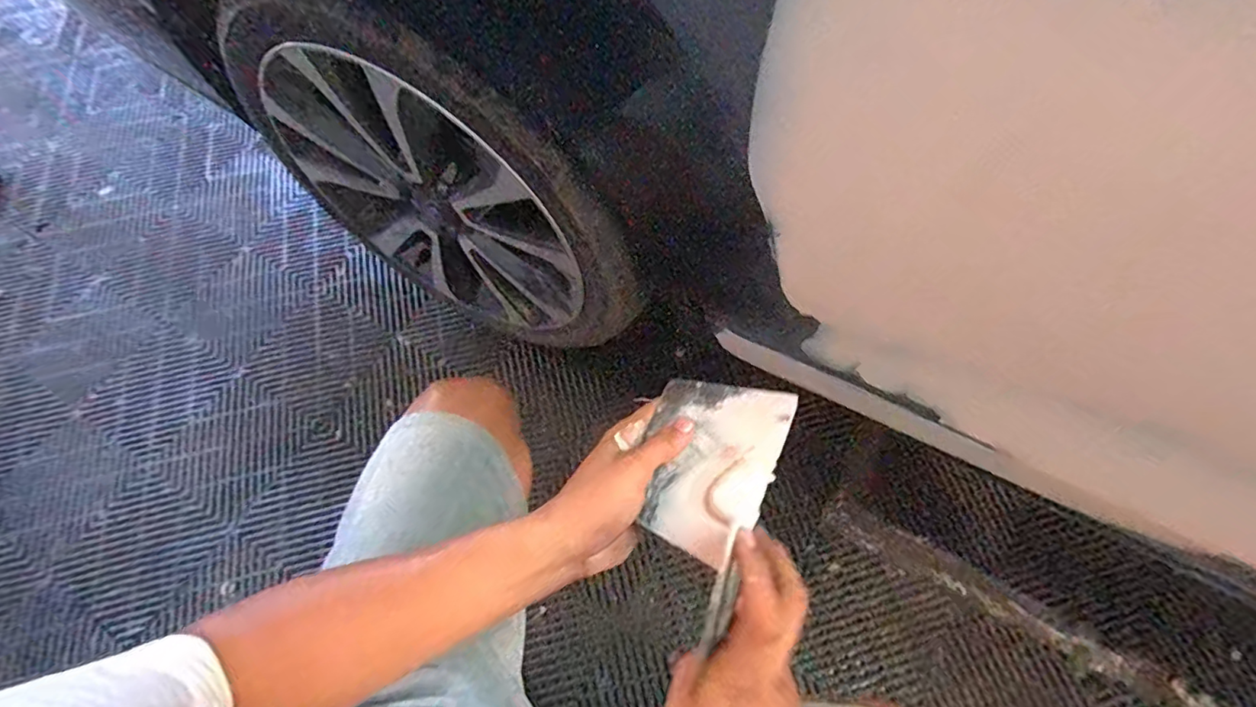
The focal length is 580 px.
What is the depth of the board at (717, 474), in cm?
42.7
